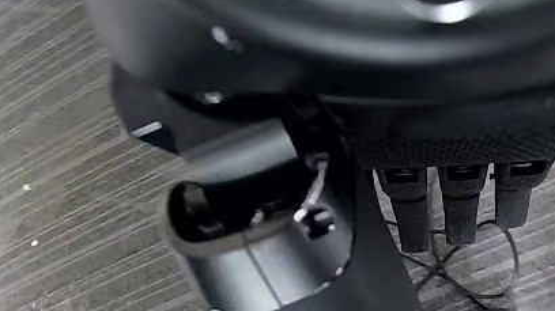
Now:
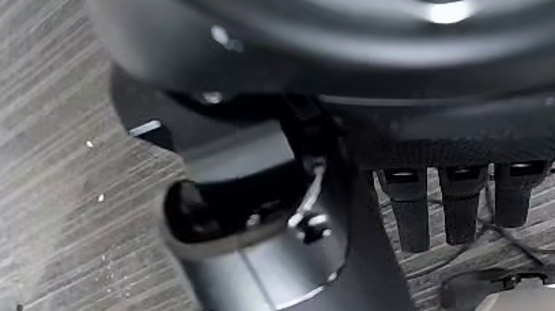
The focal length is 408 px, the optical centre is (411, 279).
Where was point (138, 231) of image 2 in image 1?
[72, 278]
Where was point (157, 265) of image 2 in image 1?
out of view
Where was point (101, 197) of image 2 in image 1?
[34, 242]
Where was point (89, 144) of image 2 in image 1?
[25, 187]
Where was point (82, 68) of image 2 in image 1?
[24, 112]
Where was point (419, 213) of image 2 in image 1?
on the gripper
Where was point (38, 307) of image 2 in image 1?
out of view
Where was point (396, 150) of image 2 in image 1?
on the gripper
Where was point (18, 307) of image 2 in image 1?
out of view
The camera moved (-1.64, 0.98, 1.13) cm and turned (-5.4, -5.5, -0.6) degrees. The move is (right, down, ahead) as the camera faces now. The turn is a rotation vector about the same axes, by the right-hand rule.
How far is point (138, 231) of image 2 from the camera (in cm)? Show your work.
Same point in image 1: (72, 278)
Lens distortion: small
Without the rotation = (72, 278) rotated by (5.4, 5.5, 0.6) degrees = (132, 238)
Parallax in y = 238 - 231 = 7 px, too small to triangulate
Depth ≈ 78.8 cm
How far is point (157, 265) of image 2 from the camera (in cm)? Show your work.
Same point in image 1: out of view, so can't triangulate
Depth ≈ 78.1 cm
